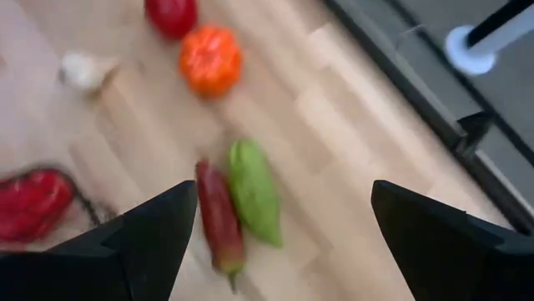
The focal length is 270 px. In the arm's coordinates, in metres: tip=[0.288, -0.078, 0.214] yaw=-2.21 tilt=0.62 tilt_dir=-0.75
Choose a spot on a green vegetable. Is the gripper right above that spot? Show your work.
Green vegetable: at (254, 196)
Going straight down, the gripper lands at: (261, 208)
Offset right in the image ≈ -0.007 m
Offset up in the image ≈ 0.012 m
Image right, in the arm's axes = (cos(yaw), sin(yaw)) = (cos(-2.21), sin(-2.21)) = (-0.597, -0.803)
Image up, in the arm's axes = (-sin(yaw), cos(yaw)) = (0.803, -0.597)
Move = offset right × image right + offset up × image up = -0.007 × (-0.597, -0.803) + 0.012 × (0.803, -0.597) = (0.014, -0.002) m
New position = tip + move = (0.288, -0.078) + (0.014, -0.002) = (0.302, -0.080) m
Length of the move = √(0.014² + (-0.002)²) = 0.014 m
Lined up (within 0.02 m)? 0.014 < 0.02, so yes
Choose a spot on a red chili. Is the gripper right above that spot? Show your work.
Red chili: at (219, 219)
Going straight down, the gripper lands at: (261, 208)
Offset right in the image ≈ -0.044 m
Offset up in the image ≈ -0.011 m
Image right, in the arm's axes = (cos(yaw), sin(yaw)) = (cos(-2.21), sin(-2.21)) = (-0.597, -0.803)
Image up, in the arm's axes = (-sin(yaw), cos(yaw)) = (0.803, -0.597)
Move = offset right × image right + offset up × image up = -0.044 × (-0.597, -0.803) + (-0.011) × (0.803, -0.597) = (0.017, 0.042) m
New position = tip + move = (0.288, -0.078) + (0.017, 0.042) = (0.305, -0.036) m
Length of the move = √(0.017² + 0.042²) = 0.045 m
Lined up (within 0.02 m)? 0.045 ≥ 0.02, so no
